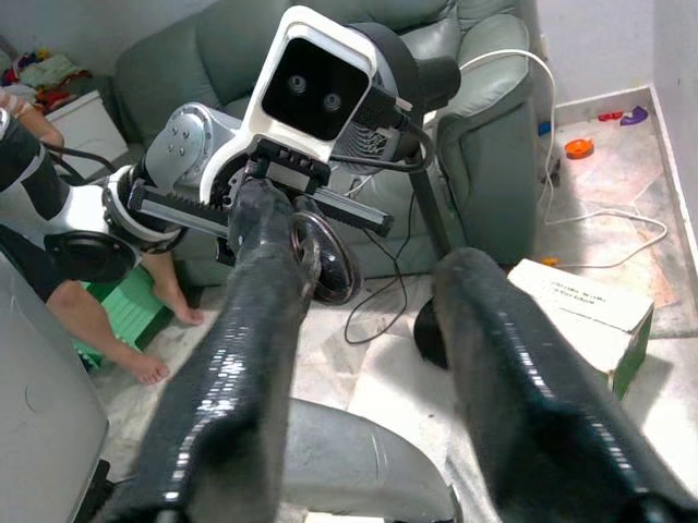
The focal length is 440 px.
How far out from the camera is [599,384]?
0.207 ft

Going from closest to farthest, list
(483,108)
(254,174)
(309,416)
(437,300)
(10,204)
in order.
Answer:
1. (437,300)
2. (254,174)
3. (10,204)
4. (309,416)
5. (483,108)

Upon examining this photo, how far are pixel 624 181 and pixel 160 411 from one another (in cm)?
130.7

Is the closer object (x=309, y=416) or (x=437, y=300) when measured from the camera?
(x=437, y=300)

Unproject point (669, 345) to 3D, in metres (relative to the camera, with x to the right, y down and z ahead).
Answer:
(0.623, 0.179, 0.860)

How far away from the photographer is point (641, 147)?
1183mm

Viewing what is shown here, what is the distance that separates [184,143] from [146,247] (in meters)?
0.099

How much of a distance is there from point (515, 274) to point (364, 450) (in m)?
0.632

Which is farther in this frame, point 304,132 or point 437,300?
point 304,132

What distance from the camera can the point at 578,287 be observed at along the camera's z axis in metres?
0.861

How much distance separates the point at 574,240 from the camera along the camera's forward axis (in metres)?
1.081

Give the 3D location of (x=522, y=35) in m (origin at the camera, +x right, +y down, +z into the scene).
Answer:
(0.362, -0.461, 0.924)

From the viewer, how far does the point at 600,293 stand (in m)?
0.839

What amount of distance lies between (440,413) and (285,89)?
885mm

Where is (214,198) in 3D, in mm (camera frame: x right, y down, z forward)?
(-65, -27, 209)

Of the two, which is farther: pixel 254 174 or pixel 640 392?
pixel 640 392

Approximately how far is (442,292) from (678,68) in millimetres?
1162

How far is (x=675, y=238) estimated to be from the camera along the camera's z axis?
97.6 cm

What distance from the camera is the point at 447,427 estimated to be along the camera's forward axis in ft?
3.001

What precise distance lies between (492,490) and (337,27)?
0.577ft

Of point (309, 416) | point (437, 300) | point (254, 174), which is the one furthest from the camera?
point (309, 416)

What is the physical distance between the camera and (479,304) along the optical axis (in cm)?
7.7

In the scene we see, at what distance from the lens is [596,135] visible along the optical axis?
1293 millimetres
